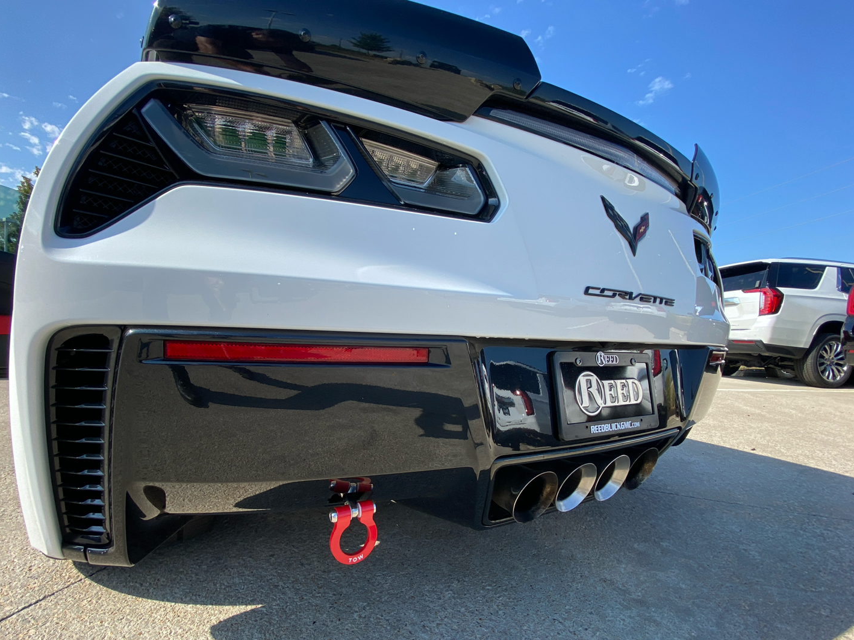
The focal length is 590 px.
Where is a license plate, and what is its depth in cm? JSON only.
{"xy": [603, 393], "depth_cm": 128.3}
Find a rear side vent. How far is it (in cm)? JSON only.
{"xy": [82, 430], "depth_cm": 100.8}
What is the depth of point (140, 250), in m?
0.899
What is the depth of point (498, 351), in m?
1.106
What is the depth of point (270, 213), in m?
0.953
